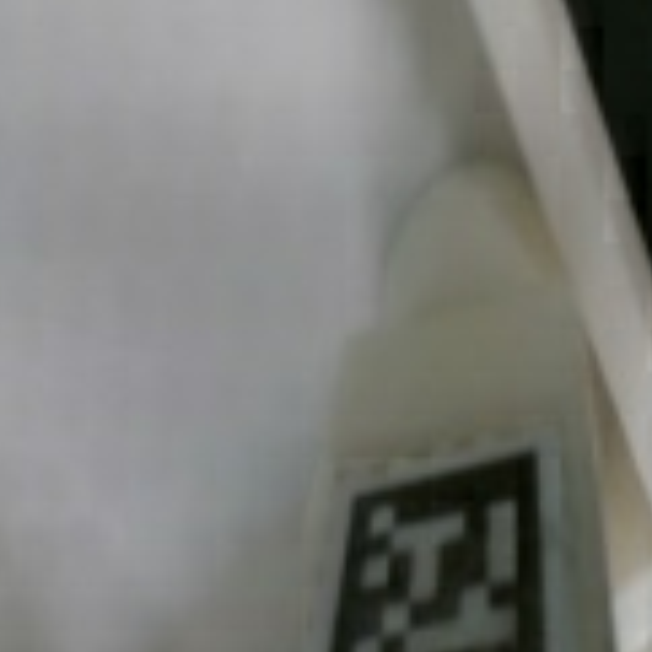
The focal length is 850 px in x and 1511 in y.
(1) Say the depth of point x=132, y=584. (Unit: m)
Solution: It's about 0.164 m away.
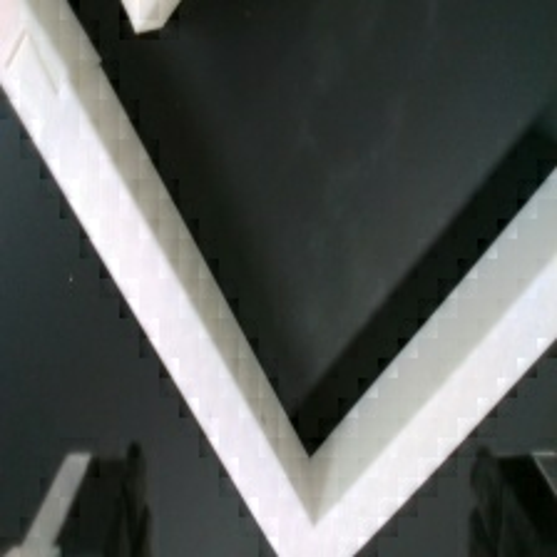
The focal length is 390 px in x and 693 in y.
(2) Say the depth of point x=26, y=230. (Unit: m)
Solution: It's about 0.187 m away.
